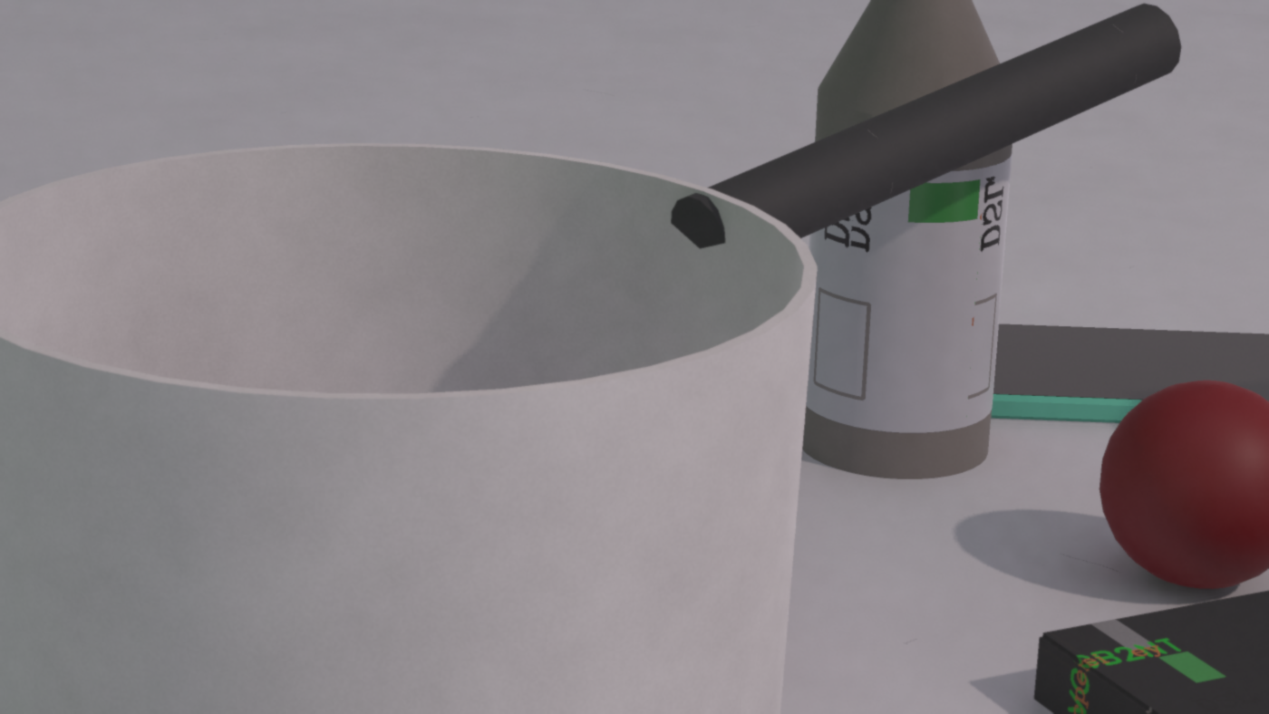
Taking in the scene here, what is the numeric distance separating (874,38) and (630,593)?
0.273 metres

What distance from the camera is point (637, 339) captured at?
0.699m

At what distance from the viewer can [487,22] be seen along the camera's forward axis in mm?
1417

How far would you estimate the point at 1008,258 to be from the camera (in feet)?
3.379

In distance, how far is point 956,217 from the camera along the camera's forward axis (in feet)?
2.561

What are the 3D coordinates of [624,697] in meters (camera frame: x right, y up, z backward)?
(-0.002, -0.072, -0.564)

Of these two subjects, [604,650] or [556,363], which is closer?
[604,650]

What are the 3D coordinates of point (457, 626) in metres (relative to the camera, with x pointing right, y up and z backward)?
(-0.036, -0.054, -0.540)

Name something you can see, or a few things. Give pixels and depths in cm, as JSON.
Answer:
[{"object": "pot", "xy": [450, 495], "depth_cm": 53.0}]

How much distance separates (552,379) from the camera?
71.7 centimetres

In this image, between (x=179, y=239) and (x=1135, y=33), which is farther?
(x=1135, y=33)

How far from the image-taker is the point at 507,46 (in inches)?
53.62

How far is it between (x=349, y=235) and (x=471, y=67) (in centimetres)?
61.3

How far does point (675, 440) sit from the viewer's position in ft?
1.808

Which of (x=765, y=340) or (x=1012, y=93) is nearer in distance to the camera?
(x=765, y=340)

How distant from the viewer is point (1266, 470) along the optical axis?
2.311 feet

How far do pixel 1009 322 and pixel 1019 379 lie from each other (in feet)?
0.284

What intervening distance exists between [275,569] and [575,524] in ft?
0.199
